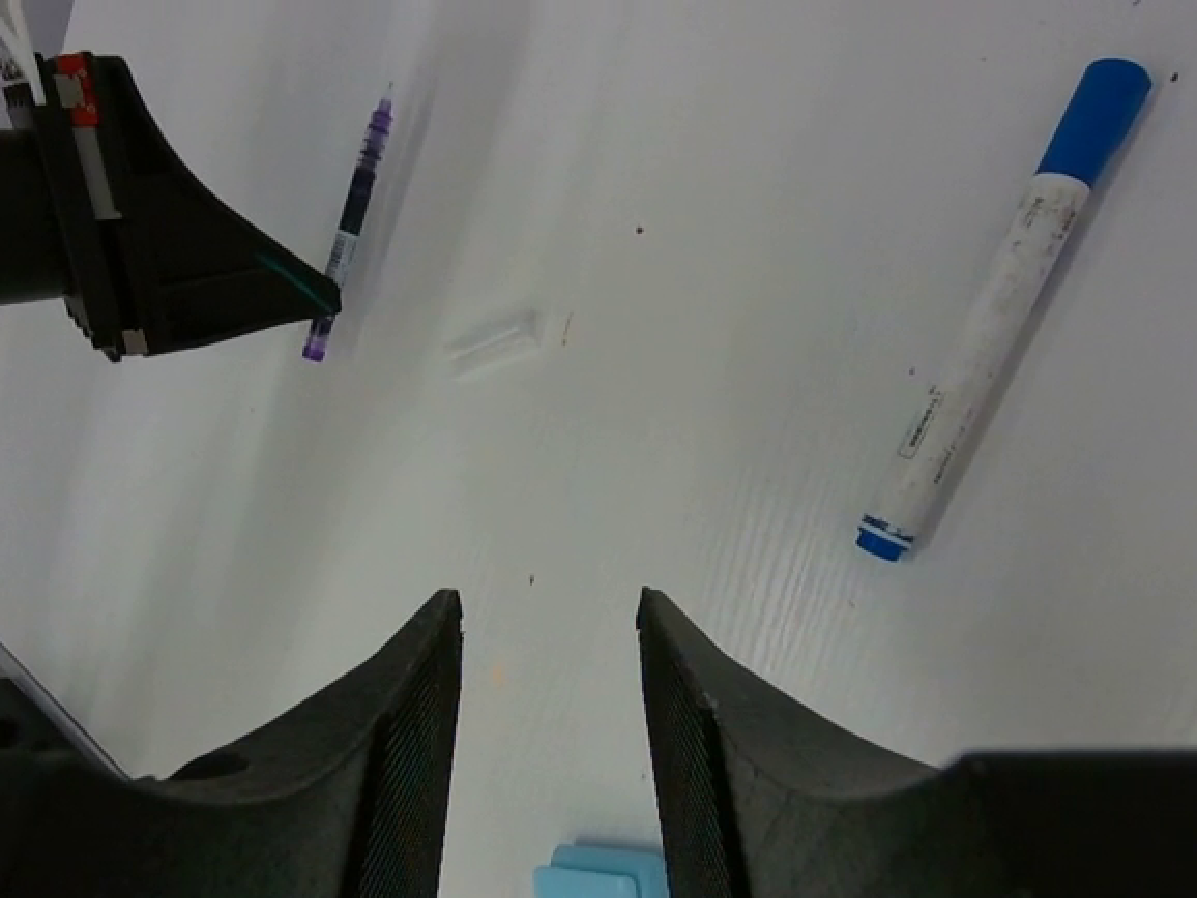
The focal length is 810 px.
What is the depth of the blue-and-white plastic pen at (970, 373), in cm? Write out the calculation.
Actual size ≈ 14.4 cm
Edge pixels: (880, 554), (1127, 60)
Size in the image = √((1127 - 880)² + (554 - 60)²) = 552 px
Depth = focal length · actual size / size in the image = 810 · 14.4 / 552 = 21.1 cm
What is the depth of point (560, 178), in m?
0.323
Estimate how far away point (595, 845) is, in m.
0.286
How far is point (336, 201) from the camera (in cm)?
40.0
